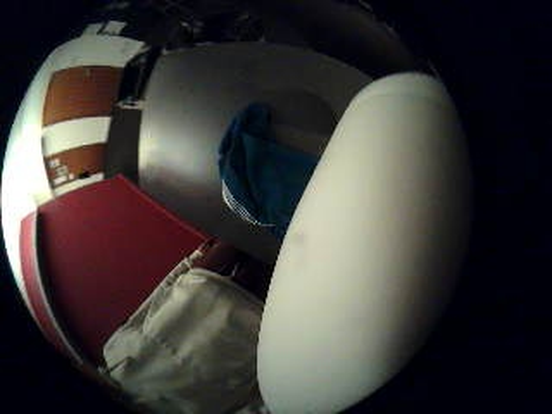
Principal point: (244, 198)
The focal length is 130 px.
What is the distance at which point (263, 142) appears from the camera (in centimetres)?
30.6

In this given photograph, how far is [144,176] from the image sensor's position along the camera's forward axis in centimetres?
55.1

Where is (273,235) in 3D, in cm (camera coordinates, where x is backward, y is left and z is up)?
(-38.4, -8.5, -11.2)

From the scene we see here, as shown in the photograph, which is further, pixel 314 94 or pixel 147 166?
pixel 147 166

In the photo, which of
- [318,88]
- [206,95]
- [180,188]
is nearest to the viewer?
[318,88]

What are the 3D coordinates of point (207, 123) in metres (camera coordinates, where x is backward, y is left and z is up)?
(-0.365, 0.113, 0.228)

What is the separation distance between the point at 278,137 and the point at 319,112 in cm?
12.2

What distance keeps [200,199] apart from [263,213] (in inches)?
9.09

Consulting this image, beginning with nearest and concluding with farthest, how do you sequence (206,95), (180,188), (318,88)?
(318,88) → (206,95) → (180,188)

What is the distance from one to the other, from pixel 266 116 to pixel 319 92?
15.2 cm

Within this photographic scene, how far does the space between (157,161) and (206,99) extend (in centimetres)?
32.2

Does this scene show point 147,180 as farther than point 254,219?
Yes

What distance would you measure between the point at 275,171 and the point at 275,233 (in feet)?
0.58

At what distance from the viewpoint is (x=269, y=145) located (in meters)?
0.31

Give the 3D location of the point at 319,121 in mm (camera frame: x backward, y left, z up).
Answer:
(-267, -181, 185)

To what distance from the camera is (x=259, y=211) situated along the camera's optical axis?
14.12 inches

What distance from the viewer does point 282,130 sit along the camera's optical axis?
1.006ft

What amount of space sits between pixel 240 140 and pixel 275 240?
31.0cm

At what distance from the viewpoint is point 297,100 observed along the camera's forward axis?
269mm

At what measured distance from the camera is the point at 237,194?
1.091 feet

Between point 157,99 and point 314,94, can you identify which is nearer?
point 314,94

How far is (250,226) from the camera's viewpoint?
422 mm

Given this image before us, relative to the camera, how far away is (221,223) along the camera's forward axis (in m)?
0.46
